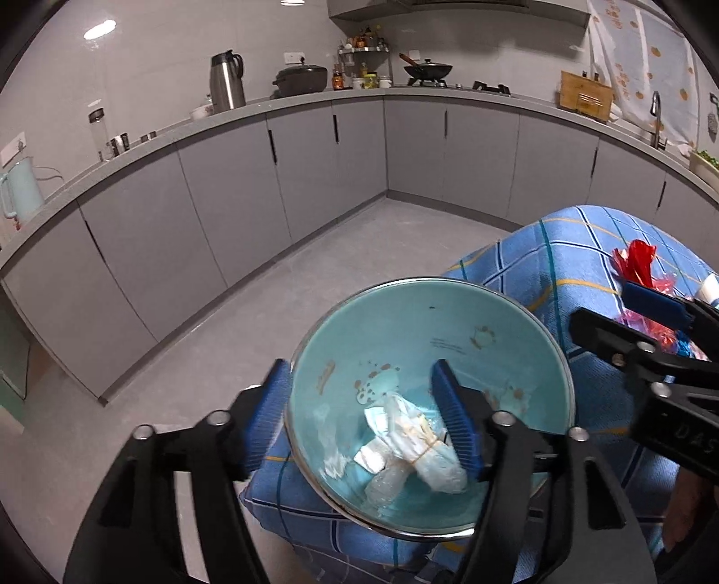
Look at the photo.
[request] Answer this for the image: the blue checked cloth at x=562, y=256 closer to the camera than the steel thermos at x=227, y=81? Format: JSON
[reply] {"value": true}
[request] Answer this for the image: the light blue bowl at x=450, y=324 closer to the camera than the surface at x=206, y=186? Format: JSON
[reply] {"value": true}
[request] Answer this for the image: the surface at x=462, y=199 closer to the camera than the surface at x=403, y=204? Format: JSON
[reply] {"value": true}
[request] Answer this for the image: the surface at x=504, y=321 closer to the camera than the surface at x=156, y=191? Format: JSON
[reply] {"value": true}
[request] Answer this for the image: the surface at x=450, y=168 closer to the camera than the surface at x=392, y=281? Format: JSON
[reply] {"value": false}
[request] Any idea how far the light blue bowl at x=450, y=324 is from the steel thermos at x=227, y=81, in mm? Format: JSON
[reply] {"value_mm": 1092}
